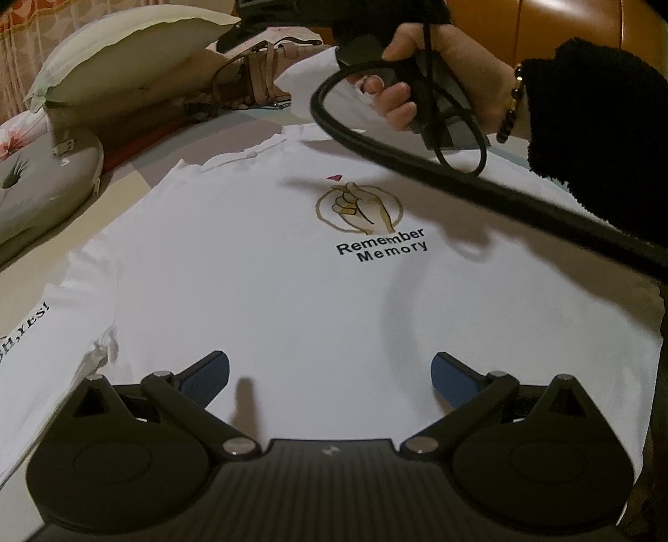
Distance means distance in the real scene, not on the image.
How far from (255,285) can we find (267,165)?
196 millimetres

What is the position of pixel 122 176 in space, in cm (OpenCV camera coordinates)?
(-32.2, -16.1, 38.3)

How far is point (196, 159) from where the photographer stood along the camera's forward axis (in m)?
0.389

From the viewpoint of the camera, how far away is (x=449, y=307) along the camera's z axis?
0.637 ft

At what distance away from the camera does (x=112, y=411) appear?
0.206 feet

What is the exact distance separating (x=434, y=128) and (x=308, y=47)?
0.578 m

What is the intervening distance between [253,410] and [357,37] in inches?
9.93

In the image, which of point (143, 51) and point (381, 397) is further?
point (143, 51)

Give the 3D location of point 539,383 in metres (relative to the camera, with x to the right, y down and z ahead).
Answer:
(0.126, 0.062, 0.149)

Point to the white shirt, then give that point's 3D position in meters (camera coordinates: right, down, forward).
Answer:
(259,284), at (-0.050, 0.002, 0.214)

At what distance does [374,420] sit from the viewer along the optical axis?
0.145m

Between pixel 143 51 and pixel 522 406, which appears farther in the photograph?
pixel 143 51

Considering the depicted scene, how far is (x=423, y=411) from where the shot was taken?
0.146m

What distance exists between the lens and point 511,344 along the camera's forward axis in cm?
17.0

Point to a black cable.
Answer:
(459, 179)

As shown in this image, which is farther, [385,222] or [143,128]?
[143,128]

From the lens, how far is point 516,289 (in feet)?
0.660

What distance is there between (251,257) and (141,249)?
0.116 meters

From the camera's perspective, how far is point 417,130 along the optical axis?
0.634 feet
